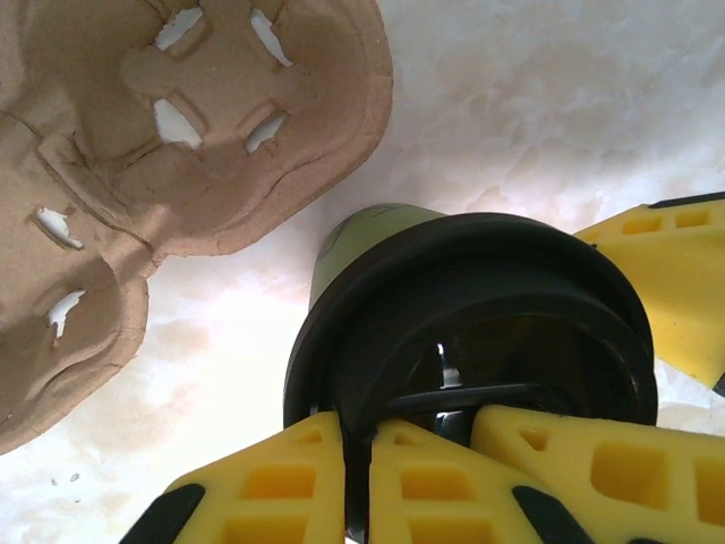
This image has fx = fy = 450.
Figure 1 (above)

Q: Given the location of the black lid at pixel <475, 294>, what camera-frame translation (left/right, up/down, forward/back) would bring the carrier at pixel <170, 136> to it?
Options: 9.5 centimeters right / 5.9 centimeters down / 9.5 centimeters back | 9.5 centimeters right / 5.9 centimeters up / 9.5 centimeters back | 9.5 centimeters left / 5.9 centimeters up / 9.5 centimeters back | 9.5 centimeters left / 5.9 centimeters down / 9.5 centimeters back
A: 9.5 centimeters right / 5.9 centimeters down / 9.5 centimeters back
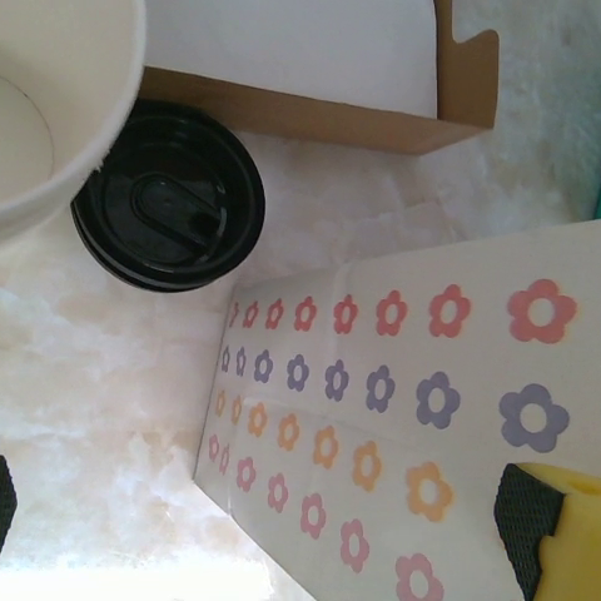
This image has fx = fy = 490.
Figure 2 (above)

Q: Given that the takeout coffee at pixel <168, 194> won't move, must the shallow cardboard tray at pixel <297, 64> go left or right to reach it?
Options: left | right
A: left
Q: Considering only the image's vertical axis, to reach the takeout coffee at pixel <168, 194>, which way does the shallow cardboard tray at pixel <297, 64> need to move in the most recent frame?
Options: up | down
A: down
